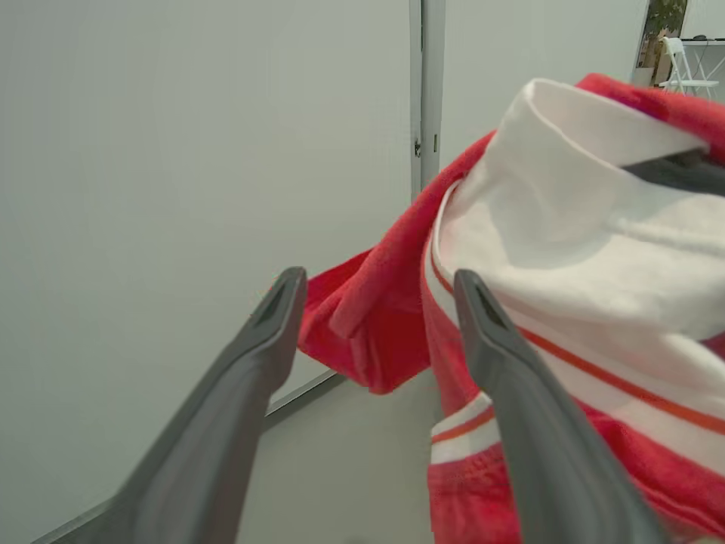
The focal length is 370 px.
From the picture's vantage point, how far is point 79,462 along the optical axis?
0.509m

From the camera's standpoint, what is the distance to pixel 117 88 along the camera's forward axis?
0.380 m

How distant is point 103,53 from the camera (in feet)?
1.181

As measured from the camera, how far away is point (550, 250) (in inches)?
4.29

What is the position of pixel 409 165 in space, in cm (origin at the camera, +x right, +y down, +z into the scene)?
(9.4, -20.7, 69.8)

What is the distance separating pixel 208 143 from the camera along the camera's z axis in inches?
18.19

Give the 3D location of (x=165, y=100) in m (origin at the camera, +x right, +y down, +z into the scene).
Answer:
(-0.225, -0.197, 0.414)

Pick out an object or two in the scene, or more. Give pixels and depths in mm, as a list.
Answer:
- garment [564, 248]: 108 mm

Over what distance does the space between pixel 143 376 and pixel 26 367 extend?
0.437ft

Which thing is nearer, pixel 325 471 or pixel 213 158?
pixel 213 158

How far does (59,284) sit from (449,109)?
688 mm

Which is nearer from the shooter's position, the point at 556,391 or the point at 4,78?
the point at 556,391

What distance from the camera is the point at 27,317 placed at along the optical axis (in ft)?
1.348

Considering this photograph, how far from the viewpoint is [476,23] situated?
0.658m

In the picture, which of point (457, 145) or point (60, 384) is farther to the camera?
point (457, 145)

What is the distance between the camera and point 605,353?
10.0cm

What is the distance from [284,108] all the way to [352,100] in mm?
120

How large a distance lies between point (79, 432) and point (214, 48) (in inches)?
20.87
